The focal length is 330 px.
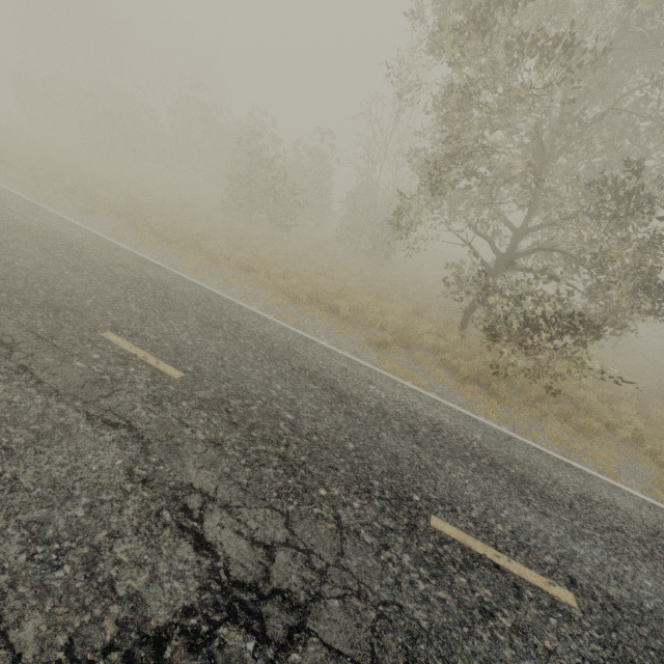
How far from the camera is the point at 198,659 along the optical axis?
96.7 inches

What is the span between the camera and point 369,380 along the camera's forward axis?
7.19m

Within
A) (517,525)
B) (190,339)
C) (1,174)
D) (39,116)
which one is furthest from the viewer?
(39,116)

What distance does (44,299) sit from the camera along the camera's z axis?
5824 mm

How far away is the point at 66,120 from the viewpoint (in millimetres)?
27766

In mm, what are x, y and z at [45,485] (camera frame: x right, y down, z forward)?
(-2746, 1465, 3178)

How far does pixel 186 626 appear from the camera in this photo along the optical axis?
102 inches

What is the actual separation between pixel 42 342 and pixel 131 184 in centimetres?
1797

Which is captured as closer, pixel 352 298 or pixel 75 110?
pixel 352 298

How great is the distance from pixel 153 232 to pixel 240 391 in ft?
33.0

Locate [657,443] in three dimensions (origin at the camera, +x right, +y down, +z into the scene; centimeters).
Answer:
(876, 300, 894)

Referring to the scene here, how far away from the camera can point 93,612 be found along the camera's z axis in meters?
2.51

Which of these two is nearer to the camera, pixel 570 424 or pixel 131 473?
pixel 131 473

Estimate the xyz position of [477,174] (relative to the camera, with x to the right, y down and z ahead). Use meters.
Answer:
(4.23, -4.56, 9.63)

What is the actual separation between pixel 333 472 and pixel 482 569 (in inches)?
79.4

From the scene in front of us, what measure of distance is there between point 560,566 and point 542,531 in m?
0.49

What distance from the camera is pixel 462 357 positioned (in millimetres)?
10445

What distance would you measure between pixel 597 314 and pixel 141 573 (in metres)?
14.5

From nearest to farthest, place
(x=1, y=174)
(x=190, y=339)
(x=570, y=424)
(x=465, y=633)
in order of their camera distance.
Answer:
(x=465, y=633), (x=190, y=339), (x=570, y=424), (x=1, y=174)

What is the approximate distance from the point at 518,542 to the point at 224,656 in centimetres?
377

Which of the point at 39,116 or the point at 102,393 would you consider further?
the point at 39,116
